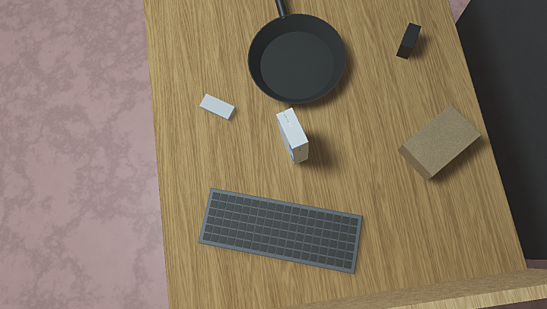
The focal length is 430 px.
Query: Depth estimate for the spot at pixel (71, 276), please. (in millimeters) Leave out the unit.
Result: 1737
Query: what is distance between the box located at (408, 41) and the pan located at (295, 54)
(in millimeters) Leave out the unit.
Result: 275
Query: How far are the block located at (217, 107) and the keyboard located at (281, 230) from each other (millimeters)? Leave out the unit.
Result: 336
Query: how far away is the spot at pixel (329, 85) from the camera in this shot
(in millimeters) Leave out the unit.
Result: 1041
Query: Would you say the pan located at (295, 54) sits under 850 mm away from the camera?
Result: no
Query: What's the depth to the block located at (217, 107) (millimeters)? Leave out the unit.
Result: 1052
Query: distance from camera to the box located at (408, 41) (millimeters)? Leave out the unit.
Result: 1011
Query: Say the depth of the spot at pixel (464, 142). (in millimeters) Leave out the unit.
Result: 950
